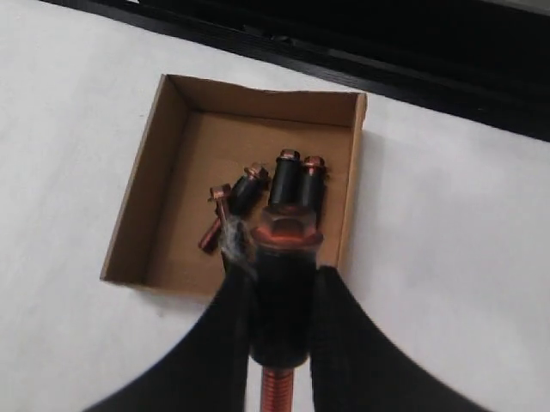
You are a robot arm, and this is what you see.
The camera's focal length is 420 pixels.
depth from camera for the surface at (82,112)
Roughly is fine. Don't use digits.
=> Thirty-seven centimetres
Estimate the camera's range to the surface at (212,330). Roughly is fine. Don't use digits.
=> Eight centimetres
Which sits in front relative to the camera, the surface at (515,350) or the surface at (161,240)?
=> The surface at (515,350)
If I'm looking through this camera, how far away is the surface at (235,281)? Roughly is fine. Don't use digits.
=> Ten centimetres
What's the depth to the surface at (242,140)? Roughly is fine. Don't use digits.
=> Thirty-four centimetres
